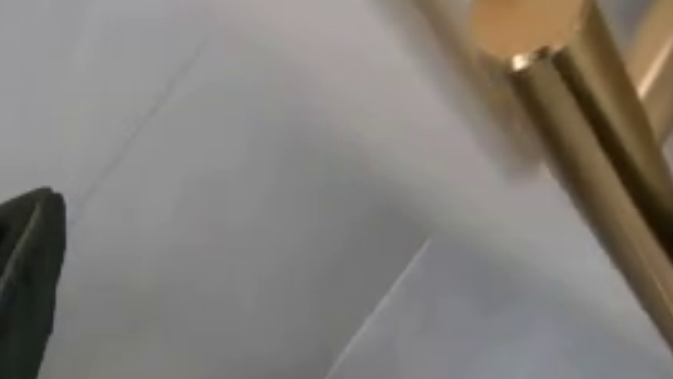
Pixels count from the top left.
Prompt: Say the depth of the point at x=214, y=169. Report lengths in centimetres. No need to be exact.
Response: That's 66 centimetres.

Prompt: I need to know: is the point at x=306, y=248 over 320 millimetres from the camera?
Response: yes

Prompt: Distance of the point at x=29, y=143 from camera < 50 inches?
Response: yes

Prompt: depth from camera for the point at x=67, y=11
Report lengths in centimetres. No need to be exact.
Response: Its depth is about 53 centimetres.

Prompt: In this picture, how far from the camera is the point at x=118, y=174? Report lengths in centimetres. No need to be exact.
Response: Looks like 61 centimetres.

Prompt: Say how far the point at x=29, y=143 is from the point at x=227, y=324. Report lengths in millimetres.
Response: It comes to 269 millimetres.

